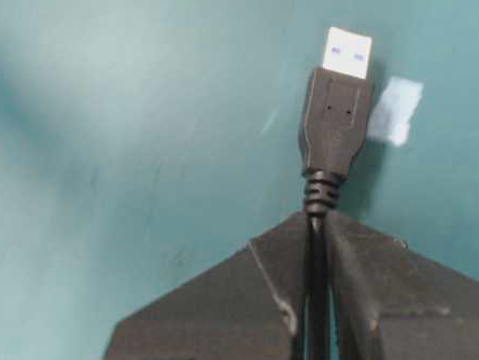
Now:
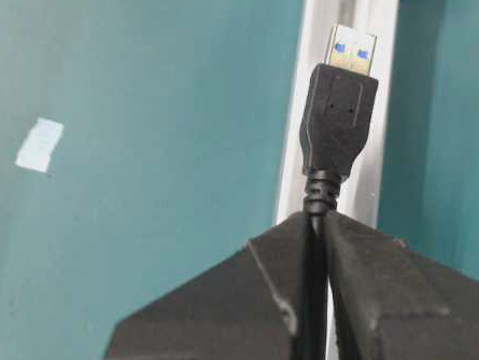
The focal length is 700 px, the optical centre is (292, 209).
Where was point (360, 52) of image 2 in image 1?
moved
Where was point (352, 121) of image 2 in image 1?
moved
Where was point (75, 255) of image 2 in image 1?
[431, 226]
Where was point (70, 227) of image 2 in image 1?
[421, 190]
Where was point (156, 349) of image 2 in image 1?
on the gripper
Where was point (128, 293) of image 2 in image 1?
out of view
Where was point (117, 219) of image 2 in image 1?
out of view
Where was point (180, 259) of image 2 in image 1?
out of view
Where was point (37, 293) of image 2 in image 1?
hidden
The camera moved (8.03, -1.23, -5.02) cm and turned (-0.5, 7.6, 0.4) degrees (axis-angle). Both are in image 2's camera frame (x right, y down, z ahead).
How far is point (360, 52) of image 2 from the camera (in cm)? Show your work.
Match in image 1: it moved, so can't triangulate
Depth ≈ 16.7 cm
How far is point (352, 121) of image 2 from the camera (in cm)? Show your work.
Match in image 1: it moved, so can't triangulate
Depth ≈ 16.2 cm
